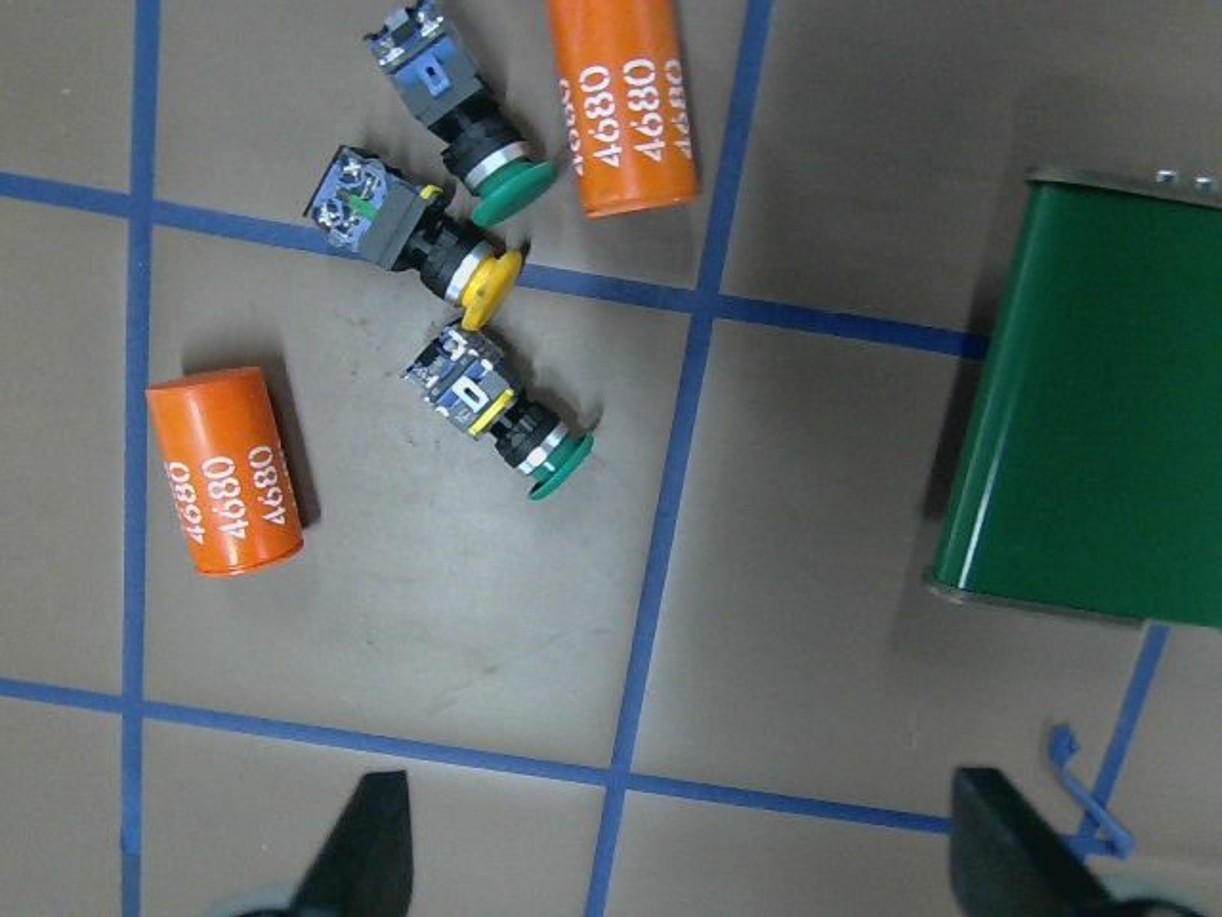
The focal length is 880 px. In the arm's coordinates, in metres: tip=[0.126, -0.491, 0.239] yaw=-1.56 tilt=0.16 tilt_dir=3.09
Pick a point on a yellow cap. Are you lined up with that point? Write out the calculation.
Yellow cap: pixel (489, 285)
Spot straight below the gripper: (649, 447)
Gap right in the image ~ -0.063 m
Gap up in the image ~ 0.075 m
Image right, in the arm's axes = (cos(yaw), sin(yaw)) = (cos(-1.56), sin(-1.56)) = (0.011, -1.000)
Image up, in the arm's axes = (-sin(yaw), cos(yaw)) = (1.000, 0.011)
Move = gap right * image right + gap up * image up = -0.063 * (0.011, -1.000) + 0.075 * (1.000, 0.011) = (0.074, 0.064) m
Goal = tip + move = (0.126, -0.491) + (0.074, 0.064) = (0.200, -0.427) m
Distance to move = sqrt(0.074**2 + 0.064**2) = 0.098 m
Lined up (within 0.02 m)? 0.098 >= 0.02, so no
